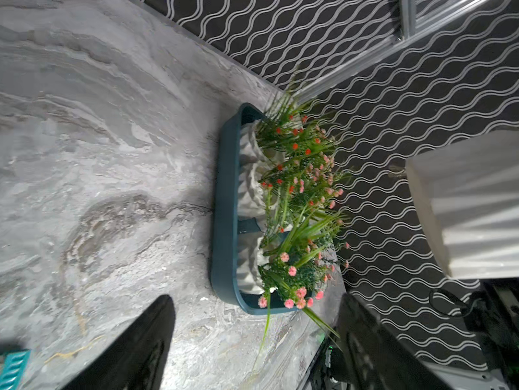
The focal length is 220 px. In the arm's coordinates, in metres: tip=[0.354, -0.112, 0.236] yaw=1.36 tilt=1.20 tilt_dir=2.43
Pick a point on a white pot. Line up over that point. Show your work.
White pot: at (250, 153)
Where the gripper would land: (85, 308)
Offset right in the image ~ 0.169 m
Offset up in the image ~ 0.240 m
Image right, in the arm's axes = (cos(yaw), sin(yaw)) = (cos(1.36), sin(1.36)) = (0.209, 0.978)
Image up, in the arm's axes = (-sin(yaw), cos(yaw)) = (-0.978, 0.209)
Move = offset right * image right + offset up * image up = 0.169 * (0.209, 0.978) + 0.240 * (-0.978, 0.209) = (-0.199, 0.215) m
Target = tip + move = (0.354, -0.112) + (-0.199, 0.215) = (0.155, 0.103) m
Distance to move = sqrt((-0.199)**2 + 0.215**2) = 0.293 m
Lined up already (within 0.02 m)? 0.293 >= 0.02, so no
